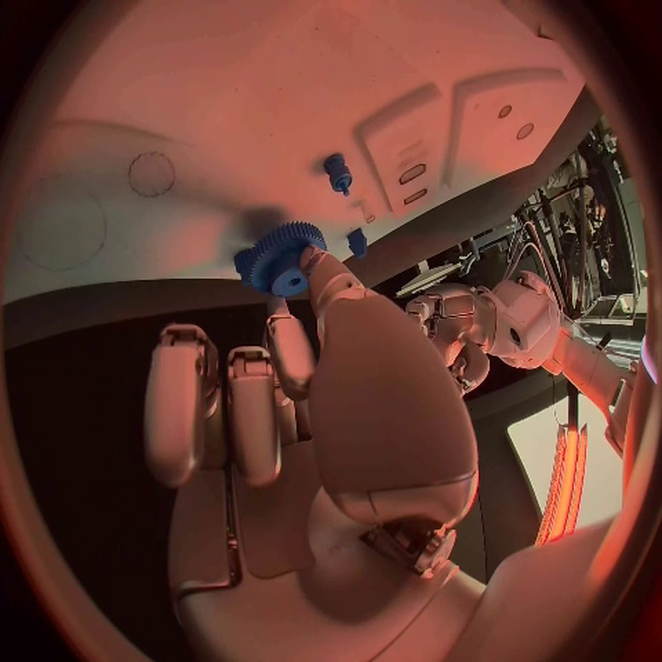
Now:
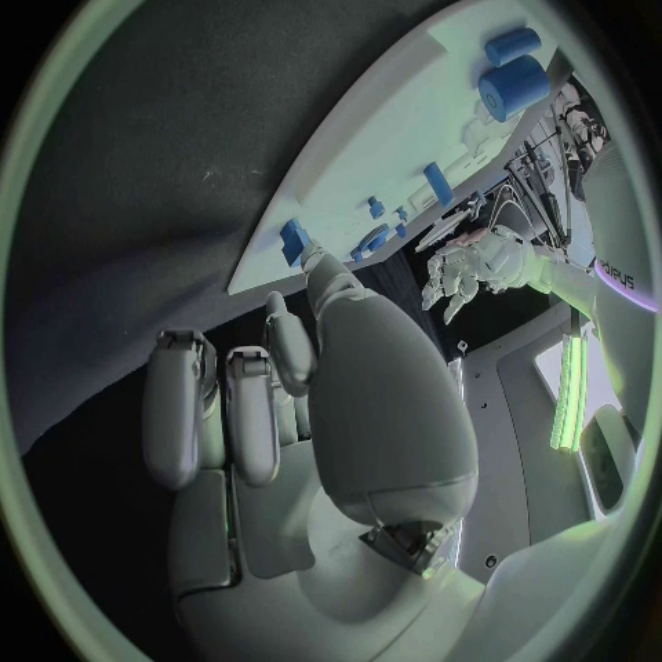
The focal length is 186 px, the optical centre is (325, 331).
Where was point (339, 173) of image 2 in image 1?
out of view
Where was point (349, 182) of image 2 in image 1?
out of view
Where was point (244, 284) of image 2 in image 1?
out of view
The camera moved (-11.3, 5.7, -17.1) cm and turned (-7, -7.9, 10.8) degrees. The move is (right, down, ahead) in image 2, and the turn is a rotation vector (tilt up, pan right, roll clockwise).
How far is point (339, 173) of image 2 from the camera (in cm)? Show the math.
Same point in image 1: out of view, so can't triangulate
Estimated depth ≈ 9.3 cm
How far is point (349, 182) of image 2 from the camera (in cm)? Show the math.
Same point in image 1: out of view, so can't triangulate
Estimated depth ≈ 10.8 cm
